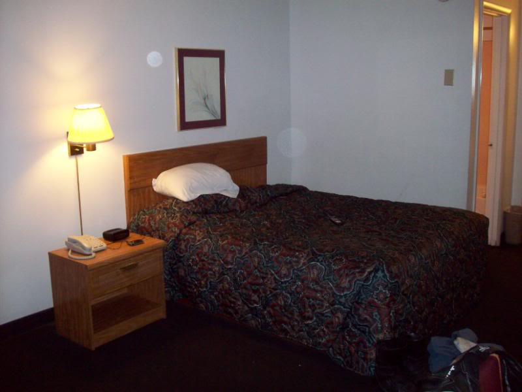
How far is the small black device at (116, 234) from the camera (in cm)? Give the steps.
Endpoints: (102, 237), (129, 233)
Real span ≈ 18.6 cm
Span in pixels = sqrt((129 - 102)^2 + (237 - 233)^2) = 27 px
Focal length ≈ 560 px
Distance = focal length * real span / span in pixels = 560 * 18.6 / 27 = 385.8 cm
